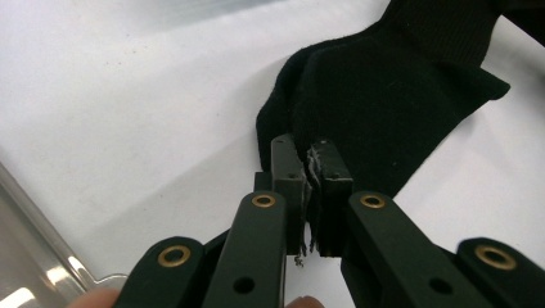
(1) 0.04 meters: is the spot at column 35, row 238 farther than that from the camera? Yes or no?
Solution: yes
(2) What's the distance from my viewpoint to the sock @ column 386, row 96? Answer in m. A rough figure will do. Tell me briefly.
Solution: The sock @ column 386, row 96 is at a depth of 0.17 meters.
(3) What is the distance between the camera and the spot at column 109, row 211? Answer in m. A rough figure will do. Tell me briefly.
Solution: In this image, the depth of the spot at column 109, row 211 is roughly 0.10 meters.
